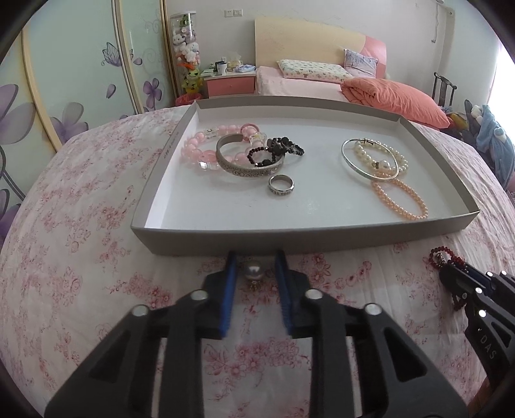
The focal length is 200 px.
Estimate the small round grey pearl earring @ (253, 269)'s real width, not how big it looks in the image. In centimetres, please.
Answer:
Probably around 1.2 cm.
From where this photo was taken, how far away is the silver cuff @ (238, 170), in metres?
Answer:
Roughly 0.165 m.
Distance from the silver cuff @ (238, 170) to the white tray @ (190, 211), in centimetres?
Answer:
Approximately 5.3 cm.
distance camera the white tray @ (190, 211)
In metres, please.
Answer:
I'd say 0.154 m.
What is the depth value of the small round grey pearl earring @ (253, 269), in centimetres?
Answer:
Around 11.6 cm.
